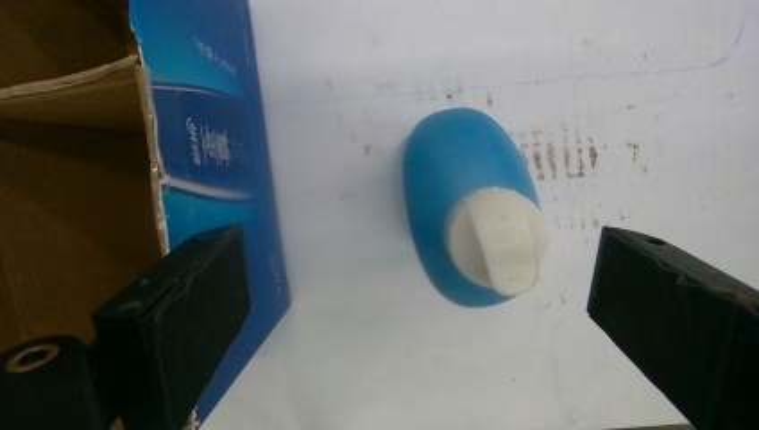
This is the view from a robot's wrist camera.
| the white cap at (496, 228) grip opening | 1.2 in |
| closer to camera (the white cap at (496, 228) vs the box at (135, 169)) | The white cap |
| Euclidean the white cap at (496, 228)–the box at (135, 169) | 10.8 in |
